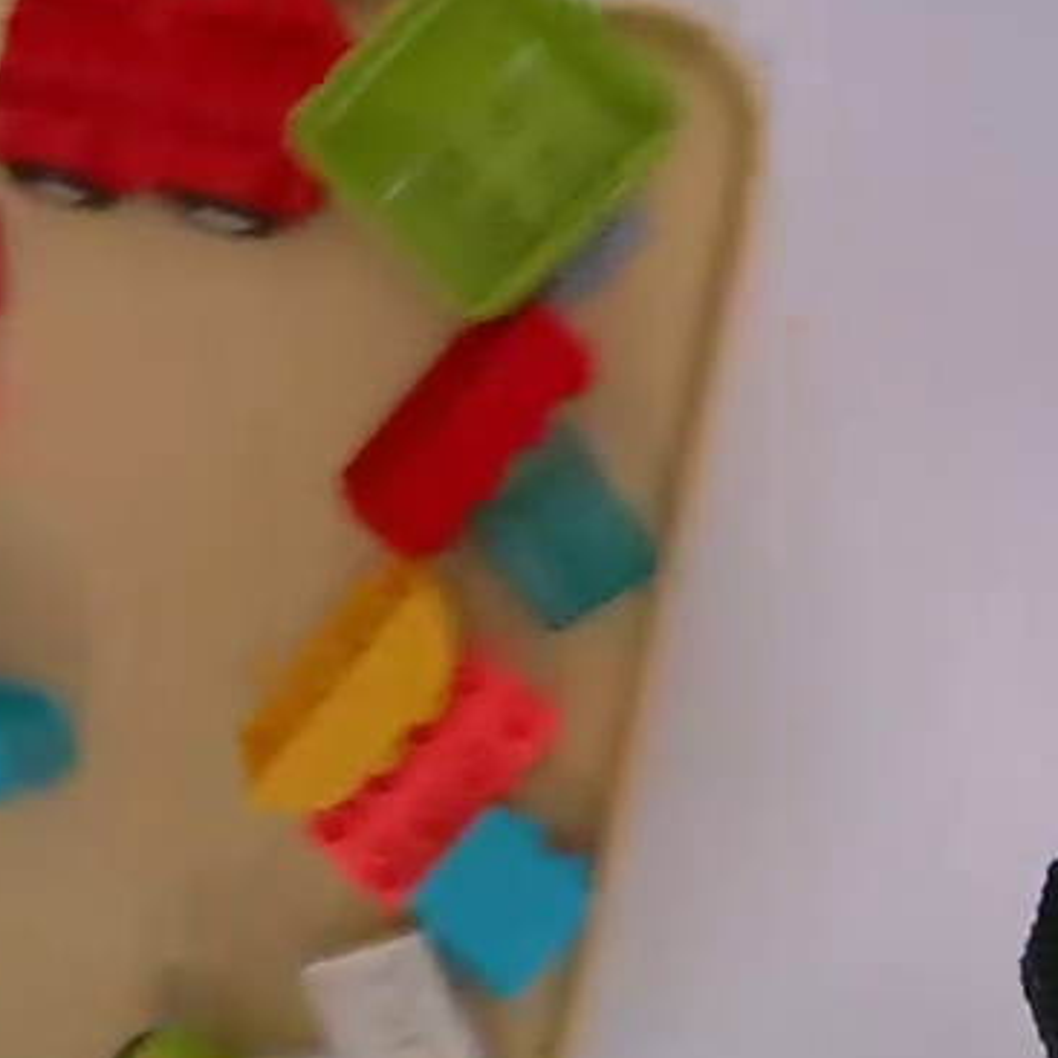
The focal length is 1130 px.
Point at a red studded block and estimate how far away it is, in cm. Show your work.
Pixel: (443, 781)
Edges: (344, 876), (527, 683)
Span in the image = sqrt((527 - 344)**2 + (876 - 683)**2) = 266 px
True span ~ 6.5 cm
Distance from the camera = focal length * true span / span in the image = 1130 * 6.5 / 266 = 27.6 cm
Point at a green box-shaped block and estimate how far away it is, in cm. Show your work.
Pixel: (492, 122)
Edges: (388, 231), (602, 11)
Span in the image = sqrt((602 - 388)**2 + (231 - 11)**2) = 307 px
True span ~ 6.4 cm
Distance from the camera = focal length * true span / span in the image = 1130 * 6.4 / 307 = 23.6 cm
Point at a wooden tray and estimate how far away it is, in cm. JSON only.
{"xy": [174, 440], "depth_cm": 29.9}
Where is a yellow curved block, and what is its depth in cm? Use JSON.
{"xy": [354, 689], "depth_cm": 25.2}
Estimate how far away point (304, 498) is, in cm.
29.0
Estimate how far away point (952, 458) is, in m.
0.26
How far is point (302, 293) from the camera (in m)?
0.29
